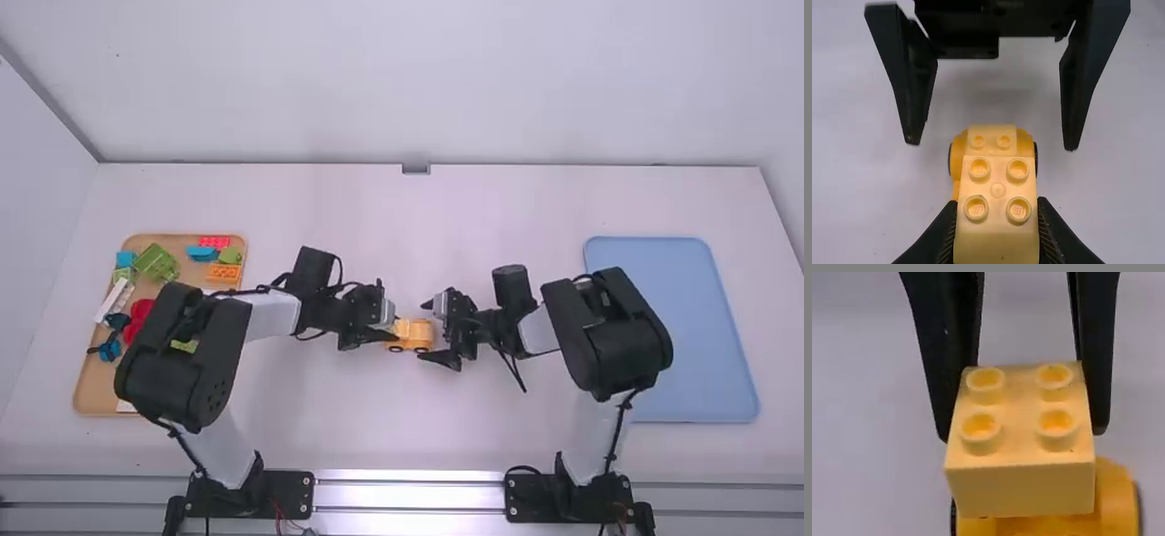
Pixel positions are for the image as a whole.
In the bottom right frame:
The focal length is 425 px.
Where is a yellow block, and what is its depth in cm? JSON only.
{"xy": [1020, 489], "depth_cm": 9.4}
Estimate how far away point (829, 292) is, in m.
0.29
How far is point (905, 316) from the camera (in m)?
0.27
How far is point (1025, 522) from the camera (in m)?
0.13
